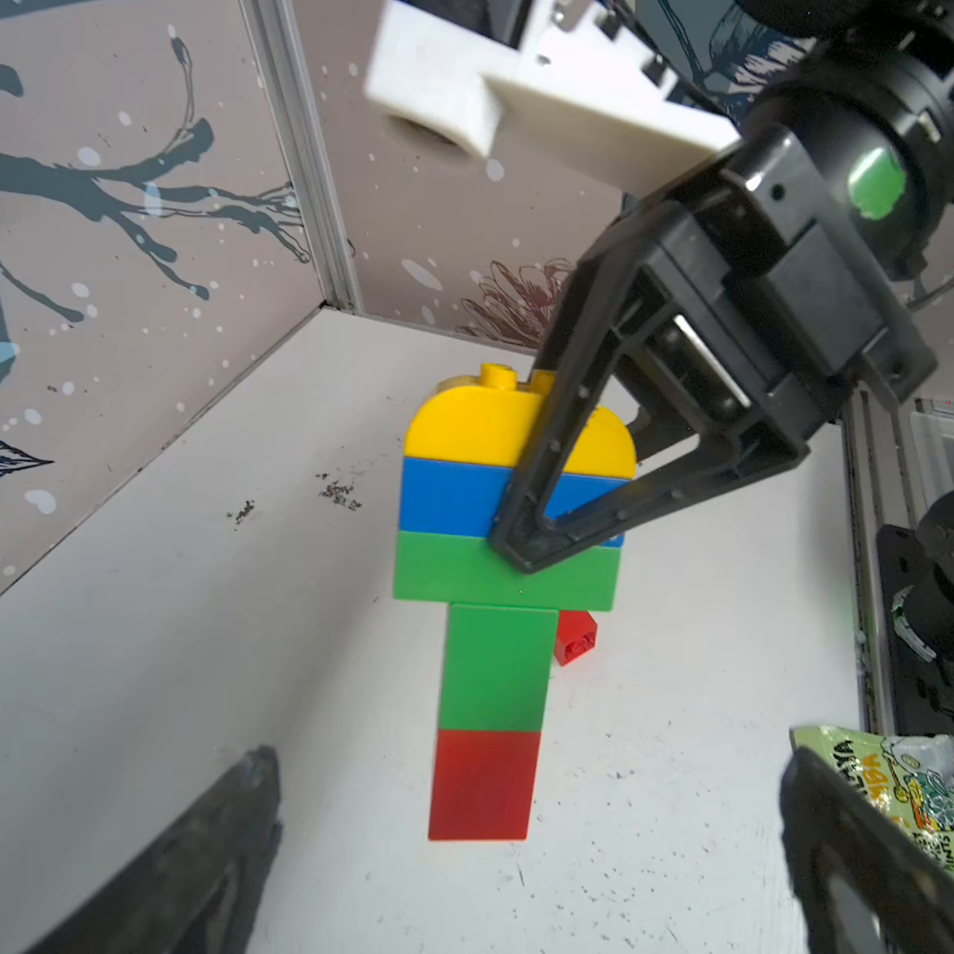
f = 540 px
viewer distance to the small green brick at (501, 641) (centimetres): 15.5
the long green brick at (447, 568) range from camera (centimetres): 14.6
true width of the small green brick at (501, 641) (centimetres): 3.1
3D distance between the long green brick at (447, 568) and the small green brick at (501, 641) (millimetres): 27
